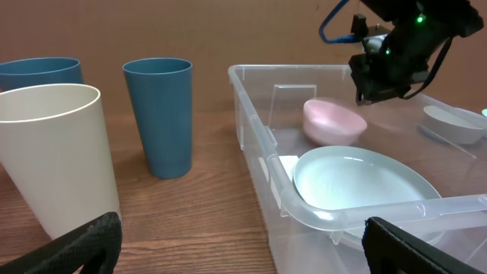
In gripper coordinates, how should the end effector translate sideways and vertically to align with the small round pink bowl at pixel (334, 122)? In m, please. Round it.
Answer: 0.16 metres to the right, 0.09 metres down
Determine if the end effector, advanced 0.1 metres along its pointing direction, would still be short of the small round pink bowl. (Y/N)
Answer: Y
